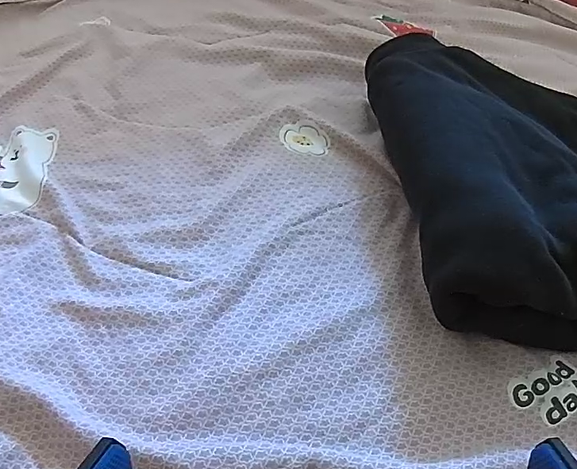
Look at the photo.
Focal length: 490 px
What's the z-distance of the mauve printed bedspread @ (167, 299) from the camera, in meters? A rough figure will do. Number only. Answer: 0.23
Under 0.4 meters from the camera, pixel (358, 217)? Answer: Yes
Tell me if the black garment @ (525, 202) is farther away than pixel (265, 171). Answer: No
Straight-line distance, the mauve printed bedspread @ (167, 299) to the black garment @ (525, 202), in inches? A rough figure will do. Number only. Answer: 7
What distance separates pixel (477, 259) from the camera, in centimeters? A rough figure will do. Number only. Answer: 21
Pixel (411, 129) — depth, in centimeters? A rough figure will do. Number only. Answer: 27
